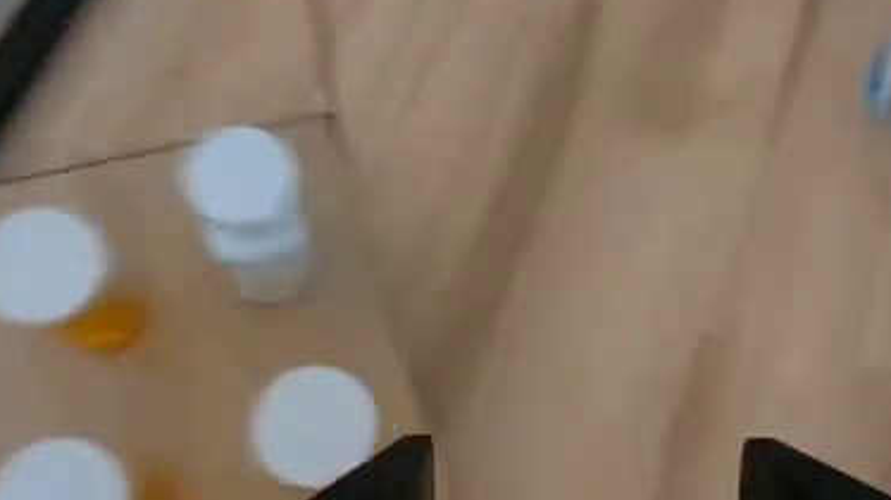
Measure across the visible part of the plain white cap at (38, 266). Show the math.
Physical size ≈ 4.5 cm
Endpoints: (29, 209), (48, 325)
Apparent size = sqrt((48 - 29)^2 + (325 - 209)^2) = 118 px
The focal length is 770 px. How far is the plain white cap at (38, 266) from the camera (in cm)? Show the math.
Depth = focal length * physical size / apparent size = 770 * 4.5 / 118 = 29.4 cm
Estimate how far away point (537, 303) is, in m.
0.423
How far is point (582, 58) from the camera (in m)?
0.464
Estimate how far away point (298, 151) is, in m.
0.376
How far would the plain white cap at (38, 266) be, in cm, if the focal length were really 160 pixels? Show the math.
Depth = focal length * physical size / apparent size = 160 * 4.5 / 118 = 6.1 cm
